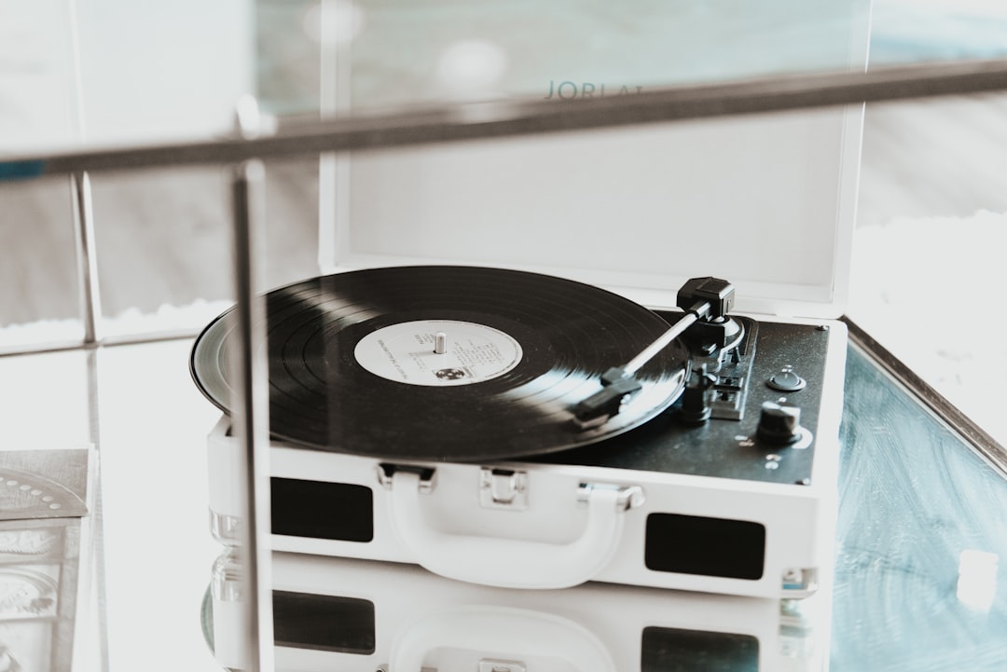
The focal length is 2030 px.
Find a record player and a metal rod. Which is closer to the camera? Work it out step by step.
Record player: at (570, 360), depth ≈ 122.6 cm
Metal rod: at (86, 256), depth ≈ 153.0 cm
Depths: 122.6 < 153.0
Closer to the camera: record player
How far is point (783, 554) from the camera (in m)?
1.109
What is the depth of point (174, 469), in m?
1.329
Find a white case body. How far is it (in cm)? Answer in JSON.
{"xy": [561, 514], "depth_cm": 112.1}
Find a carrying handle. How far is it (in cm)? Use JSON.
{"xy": [511, 552], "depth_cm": 112.2}
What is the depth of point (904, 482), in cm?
131.2
